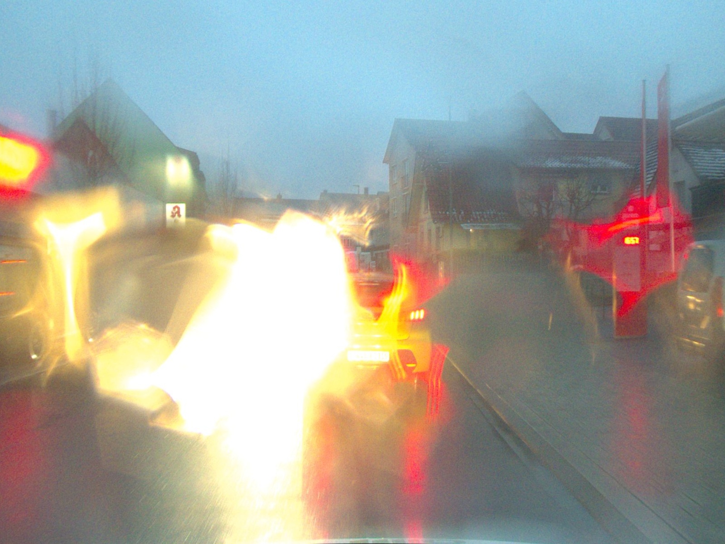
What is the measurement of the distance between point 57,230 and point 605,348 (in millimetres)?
17206

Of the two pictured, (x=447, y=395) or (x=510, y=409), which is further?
(x=447, y=395)

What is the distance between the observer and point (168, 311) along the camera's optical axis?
80.4 feet

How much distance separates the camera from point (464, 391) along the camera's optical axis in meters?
8.94

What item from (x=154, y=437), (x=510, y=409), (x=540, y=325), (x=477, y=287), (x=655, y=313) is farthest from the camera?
(x=477, y=287)

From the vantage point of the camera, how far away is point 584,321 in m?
17.9

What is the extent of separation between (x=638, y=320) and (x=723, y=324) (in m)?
4.93

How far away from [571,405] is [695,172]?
28960 millimetres

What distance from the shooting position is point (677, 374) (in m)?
9.73

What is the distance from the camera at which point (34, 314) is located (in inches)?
467

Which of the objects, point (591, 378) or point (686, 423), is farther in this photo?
point (591, 378)

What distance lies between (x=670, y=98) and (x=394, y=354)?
1693cm

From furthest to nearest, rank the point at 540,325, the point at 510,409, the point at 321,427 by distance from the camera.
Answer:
1. the point at 540,325
2. the point at 321,427
3. the point at 510,409

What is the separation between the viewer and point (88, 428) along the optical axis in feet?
23.0

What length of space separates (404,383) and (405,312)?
2.66ft

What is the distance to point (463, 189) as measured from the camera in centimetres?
4362

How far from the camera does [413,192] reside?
48.0 metres

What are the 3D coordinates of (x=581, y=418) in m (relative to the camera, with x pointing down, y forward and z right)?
(1.38, 7.21, 2.16)

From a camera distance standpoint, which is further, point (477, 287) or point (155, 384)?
point (477, 287)

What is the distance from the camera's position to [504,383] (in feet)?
31.2

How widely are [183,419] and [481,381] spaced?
4.08 metres

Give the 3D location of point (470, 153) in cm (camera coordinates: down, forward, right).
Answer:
(-704, 4543, 671)

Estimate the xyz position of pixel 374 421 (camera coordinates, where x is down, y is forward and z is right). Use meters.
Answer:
(1.68, 8.64, 0.14)
